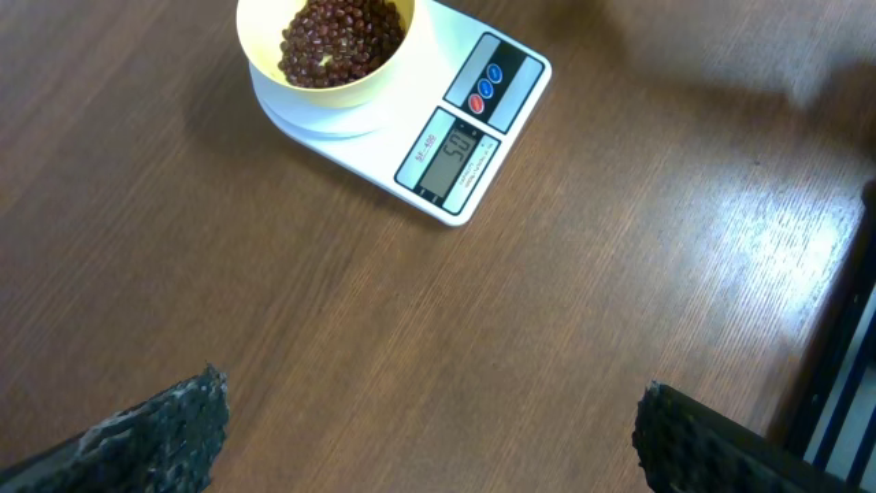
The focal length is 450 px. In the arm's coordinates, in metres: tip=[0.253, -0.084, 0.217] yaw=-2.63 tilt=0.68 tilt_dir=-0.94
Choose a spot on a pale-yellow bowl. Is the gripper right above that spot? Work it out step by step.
Pale-yellow bowl: at (256, 43)
Going straight down, the gripper lands at: (466, 364)
Offset right in the picture ≈ -0.139 m
Offset up in the picture ≈ 0.211 m
Picture right, in the arm's axes = (cos(yaw), sin(yaw)) = (cos(-2.63), sin(-2.63)) = (-0.872, -0.490)
Picture up, in the arm's axes = (-sin(yaw), cos(yaw)) = (0.490, -0.872)
Move = offset right × picture right + offset up × picture up = -0.139 × (-0.872, -0.490) + 0.211 × (0.490, -0.872) = (0.225, -0.116) m
Goal = tip + move = (0.253, -0.084) + (0.225, -0.116) = (0.478, -0.200) m
Length of the move = √(0.225² + (-0.116)²) = 0.253 m
Lined up (within 0.02 m)? 0.253 ≥ 0.02, so no
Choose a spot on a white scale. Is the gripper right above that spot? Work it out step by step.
White scale: at (424, 141)
Going straight down, the gripper lands at: (466, 364)
Offset right in the picture ≈ -0.030 m
Offset up in the picture ≈ 0.161 m
Picture right, in the arm's axes = (cos(yaw), sin(yaw)) = (cos(-2.63), sin(-2.63)) = (-0.872, -0.490)
Picture up, in the arm's axes = (-sin(yaw), cos(yaw)) = (0.490, -0.872)
Move = offset right × picture right + offset up × picture up = -0.030 × (-0.872, -0.490) + 0.161 × (0.490, -0.872) = (0.105, -0.126) m
Goal = tip + move = (0.253, -0.084) + (0.105, -0.126) = (0.358, -0.210) m
Length of the move = √(0.105² + (-0.126)²) = 0.164 m
Lined up (within 0.02 m)? 0.164 ≥ 0.02, so no
